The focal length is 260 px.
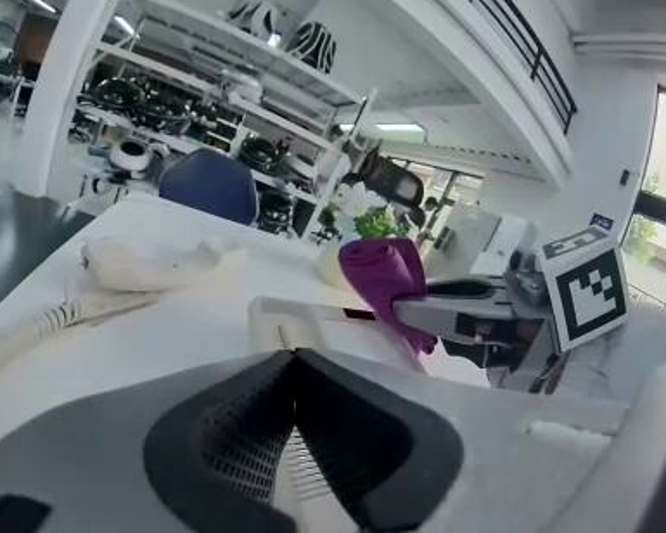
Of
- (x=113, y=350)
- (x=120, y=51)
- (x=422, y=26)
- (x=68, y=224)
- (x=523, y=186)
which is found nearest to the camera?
(x=113, y=350)

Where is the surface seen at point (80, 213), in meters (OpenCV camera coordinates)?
(-1.821, -0.309, 1.354)

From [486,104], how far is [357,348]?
293.3 centimetres

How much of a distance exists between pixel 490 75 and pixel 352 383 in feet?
9.297

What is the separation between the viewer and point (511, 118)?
214.9 cm

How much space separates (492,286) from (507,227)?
3.896 m

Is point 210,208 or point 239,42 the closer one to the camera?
point 210,208

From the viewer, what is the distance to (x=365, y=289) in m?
0.255

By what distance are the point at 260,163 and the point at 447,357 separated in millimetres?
1723

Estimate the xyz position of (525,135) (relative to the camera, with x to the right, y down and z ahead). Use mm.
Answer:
(2111, -1285, 2312)

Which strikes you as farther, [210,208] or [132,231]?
[210,208]

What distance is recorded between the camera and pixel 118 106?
44.90 inches

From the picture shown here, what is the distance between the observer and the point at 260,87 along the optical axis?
144.6 cm

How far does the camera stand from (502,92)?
195.7cm

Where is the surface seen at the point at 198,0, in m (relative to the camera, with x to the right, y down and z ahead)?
(-1.744, -3.579, 2.118)

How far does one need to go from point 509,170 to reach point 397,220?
4229 millimetres

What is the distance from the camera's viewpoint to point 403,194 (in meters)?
1.290

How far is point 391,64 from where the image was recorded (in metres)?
2.519

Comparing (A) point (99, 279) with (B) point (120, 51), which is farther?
(B) point (120, 51)

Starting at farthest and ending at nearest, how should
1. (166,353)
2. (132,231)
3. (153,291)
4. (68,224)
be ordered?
(68,224) > (132,231) > (153,291) > (166,353)

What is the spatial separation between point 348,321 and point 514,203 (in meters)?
4.408

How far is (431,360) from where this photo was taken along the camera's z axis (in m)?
0.405

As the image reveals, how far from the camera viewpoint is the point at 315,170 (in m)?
1.918
